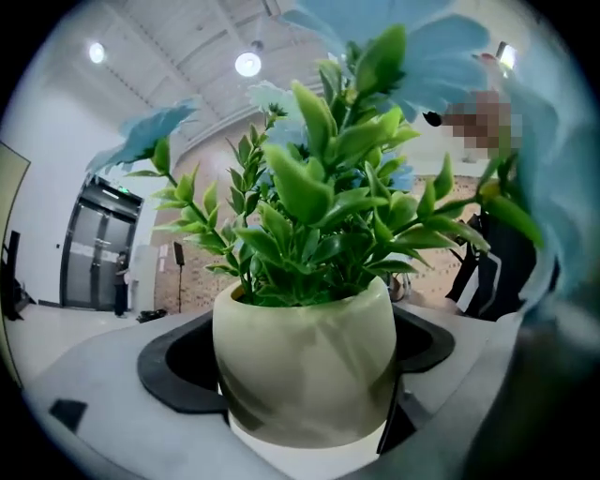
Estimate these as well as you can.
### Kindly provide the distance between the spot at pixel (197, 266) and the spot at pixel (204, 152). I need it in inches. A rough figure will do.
129 in

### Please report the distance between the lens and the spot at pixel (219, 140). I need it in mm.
3135 mm

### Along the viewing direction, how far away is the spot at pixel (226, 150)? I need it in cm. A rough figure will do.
284 cm

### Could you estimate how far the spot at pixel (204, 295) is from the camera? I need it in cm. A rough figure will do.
196 cm

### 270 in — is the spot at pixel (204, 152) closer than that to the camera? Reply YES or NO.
YES

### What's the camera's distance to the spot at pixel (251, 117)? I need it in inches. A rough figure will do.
120 in

